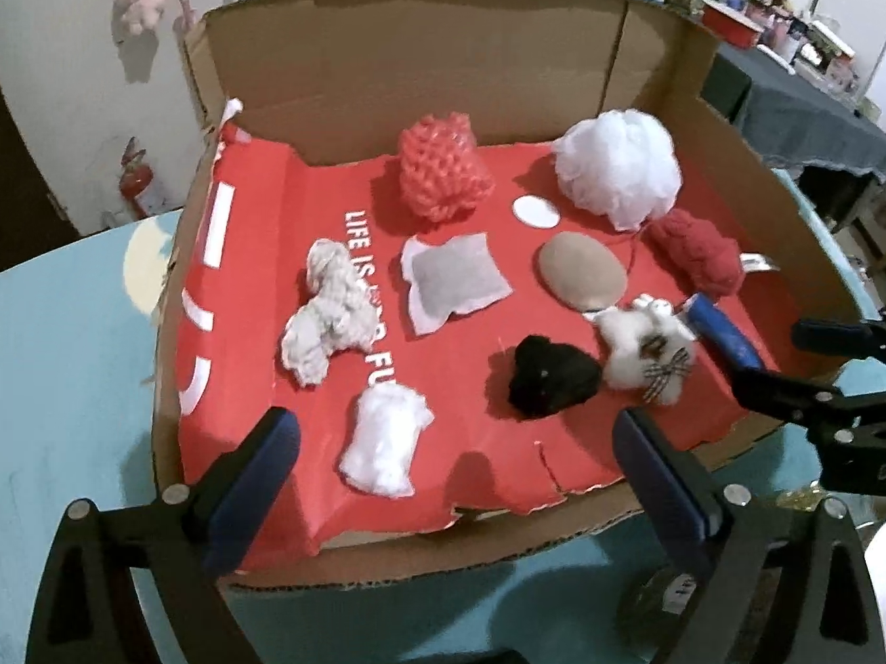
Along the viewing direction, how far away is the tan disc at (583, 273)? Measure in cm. 22.1 cm
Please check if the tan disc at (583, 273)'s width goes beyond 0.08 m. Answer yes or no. No
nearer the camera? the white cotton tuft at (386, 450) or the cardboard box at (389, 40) The white cotton tuft
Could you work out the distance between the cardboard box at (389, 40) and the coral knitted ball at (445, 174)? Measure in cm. 10.1 cm
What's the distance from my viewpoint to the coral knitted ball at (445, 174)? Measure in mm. 210 mm
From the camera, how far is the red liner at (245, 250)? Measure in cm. 19.3 cm
